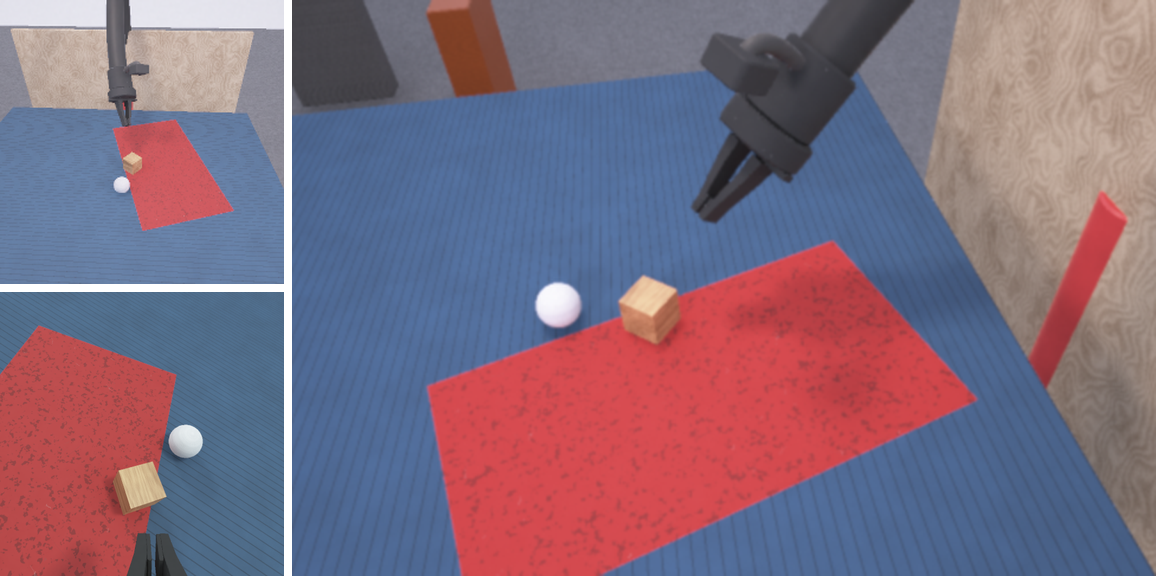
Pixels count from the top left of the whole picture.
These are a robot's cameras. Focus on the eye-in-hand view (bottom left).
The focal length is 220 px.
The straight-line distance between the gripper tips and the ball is fifteen centimetres.
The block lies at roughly twenty-two centimetres from the camera.
